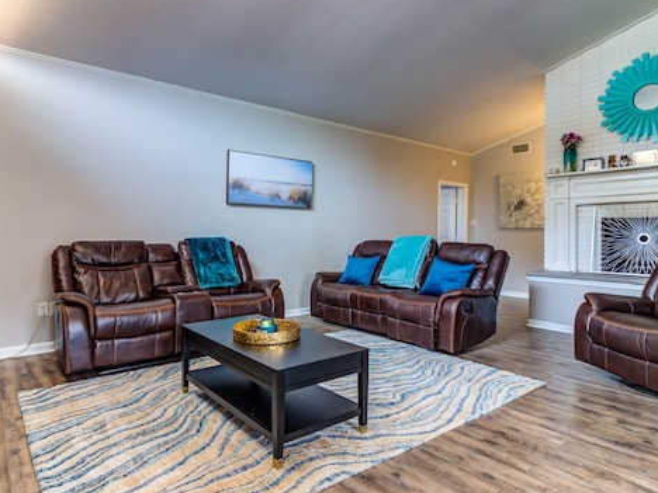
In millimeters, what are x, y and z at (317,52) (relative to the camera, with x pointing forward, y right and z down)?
(3912, -107, -1784)

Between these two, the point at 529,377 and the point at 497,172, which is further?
the point at 497,172

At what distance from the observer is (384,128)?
5.98m

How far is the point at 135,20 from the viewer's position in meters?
3.19

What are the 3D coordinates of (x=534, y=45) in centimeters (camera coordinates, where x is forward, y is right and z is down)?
(431, 210, -205)

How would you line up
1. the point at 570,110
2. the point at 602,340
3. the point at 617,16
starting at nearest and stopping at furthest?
the point at 602,340
the point at 617,16
the point at 570,110

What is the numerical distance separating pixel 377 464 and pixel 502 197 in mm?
6043

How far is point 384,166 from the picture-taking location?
6274 millimetres

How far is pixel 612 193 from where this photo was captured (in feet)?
14.6

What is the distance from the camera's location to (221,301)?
3.61m

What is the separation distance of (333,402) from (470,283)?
2.06 m

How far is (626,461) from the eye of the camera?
1.89 m

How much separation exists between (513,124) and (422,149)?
1.39 metres

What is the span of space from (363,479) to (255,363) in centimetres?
68

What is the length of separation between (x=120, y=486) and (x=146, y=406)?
80cm

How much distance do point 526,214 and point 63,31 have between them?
6.26 meters

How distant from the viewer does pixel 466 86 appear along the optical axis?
496 cm

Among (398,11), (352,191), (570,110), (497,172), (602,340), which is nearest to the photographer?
(602,340)

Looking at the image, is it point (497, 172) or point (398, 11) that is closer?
point (398, 11)

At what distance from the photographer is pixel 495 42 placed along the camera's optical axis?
4.13 m

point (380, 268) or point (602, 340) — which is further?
point (380, 268)

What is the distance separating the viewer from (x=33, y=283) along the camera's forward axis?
11.7 feet

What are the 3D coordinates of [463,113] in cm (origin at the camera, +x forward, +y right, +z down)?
(574, 182, -181)
